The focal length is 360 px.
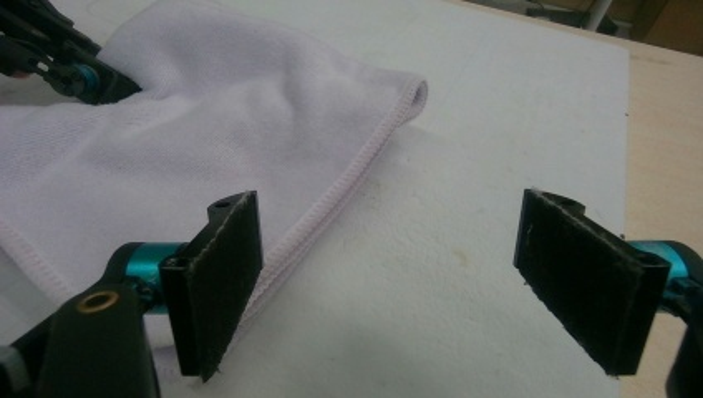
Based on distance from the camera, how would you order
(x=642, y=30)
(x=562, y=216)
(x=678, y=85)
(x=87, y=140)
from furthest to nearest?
(x=642, y=30) > (x=678, y=85) > (x=87, y=140) > (x=562, y=216)

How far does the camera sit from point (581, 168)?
222 mm

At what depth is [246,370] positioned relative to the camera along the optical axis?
0.14m

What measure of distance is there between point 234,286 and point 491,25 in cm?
37.2

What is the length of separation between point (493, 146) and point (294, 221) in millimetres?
140

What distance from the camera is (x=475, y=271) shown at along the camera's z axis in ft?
0.56

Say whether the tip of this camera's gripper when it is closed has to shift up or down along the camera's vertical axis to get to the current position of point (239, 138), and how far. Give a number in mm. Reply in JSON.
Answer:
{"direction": "up", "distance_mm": 42}

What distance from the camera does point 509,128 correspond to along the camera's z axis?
0.24 m

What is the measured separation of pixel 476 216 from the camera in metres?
0.19

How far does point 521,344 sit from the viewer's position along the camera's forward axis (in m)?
0.15

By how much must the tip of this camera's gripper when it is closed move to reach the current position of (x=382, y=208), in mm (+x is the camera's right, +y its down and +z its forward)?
(8, -1, 81)

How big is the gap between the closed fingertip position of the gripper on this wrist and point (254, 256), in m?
0.04

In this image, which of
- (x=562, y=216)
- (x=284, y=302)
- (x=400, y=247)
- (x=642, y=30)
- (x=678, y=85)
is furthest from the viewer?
(x=642, y=30)

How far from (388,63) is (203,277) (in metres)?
0.27

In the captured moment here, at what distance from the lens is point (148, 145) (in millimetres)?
205

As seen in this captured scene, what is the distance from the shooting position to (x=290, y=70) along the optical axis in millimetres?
232

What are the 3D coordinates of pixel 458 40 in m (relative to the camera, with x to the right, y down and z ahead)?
(0.099, -0.145, 0.330)

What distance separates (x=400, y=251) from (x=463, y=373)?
5.9 cm

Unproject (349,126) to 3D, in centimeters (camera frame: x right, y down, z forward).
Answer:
(-0.1, -4.1, 20.8)

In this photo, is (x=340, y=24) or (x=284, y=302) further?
(x=340, y=24)

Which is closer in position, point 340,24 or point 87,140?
point 87,140

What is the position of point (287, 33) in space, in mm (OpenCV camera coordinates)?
(-41, -107, 234)

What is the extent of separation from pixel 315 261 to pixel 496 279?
0.278 ft

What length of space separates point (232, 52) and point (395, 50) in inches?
5.61

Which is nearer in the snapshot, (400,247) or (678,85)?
(400,247)

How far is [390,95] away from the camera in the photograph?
0.22m

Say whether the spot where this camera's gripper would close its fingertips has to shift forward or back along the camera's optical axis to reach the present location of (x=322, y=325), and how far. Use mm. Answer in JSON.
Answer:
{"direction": "forward", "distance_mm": 37}
